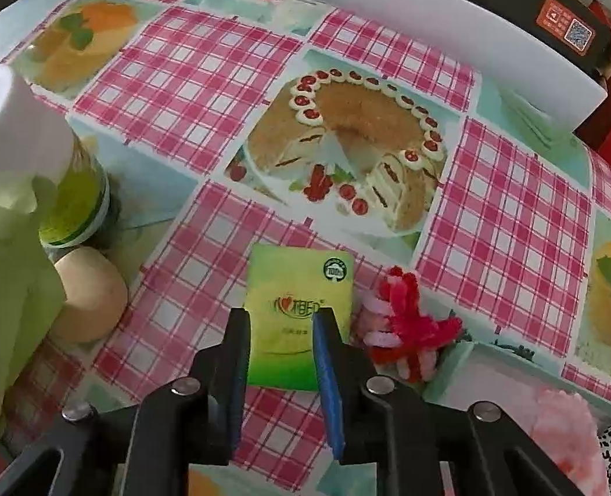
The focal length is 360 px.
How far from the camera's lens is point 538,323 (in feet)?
0.582

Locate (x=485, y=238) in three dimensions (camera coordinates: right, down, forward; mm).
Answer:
(106, -5, 190)

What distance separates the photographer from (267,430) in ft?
0.502

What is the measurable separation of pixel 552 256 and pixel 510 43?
0.180 m

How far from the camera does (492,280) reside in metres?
0.183

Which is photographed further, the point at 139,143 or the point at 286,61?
the point at 286,61

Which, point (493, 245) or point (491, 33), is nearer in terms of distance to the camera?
point (493, 245)

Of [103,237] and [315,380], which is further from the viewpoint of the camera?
[103,237]

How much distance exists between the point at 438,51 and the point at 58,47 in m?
0.313

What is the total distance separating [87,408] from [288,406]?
4.18 inches

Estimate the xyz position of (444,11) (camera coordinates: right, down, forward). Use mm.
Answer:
(122, -195, 234)

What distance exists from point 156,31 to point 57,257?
0.598ft

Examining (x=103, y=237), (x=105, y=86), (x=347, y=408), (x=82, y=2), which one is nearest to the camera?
(x=347, y=408)

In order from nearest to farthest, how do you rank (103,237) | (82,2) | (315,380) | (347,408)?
(347,408), (315,380), (103,237), (82,2)

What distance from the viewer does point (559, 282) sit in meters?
0.186

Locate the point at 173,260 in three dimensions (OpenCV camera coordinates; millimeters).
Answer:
(-68, 7, 175)

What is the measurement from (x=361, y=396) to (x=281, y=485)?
0.104 m

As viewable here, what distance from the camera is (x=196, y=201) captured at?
186mm

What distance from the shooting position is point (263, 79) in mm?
211

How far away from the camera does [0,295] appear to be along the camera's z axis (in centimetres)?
10.2

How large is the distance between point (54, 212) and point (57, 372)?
0.088 metres

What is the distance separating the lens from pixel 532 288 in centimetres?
18.4

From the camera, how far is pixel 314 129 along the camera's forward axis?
20.3 centimetres
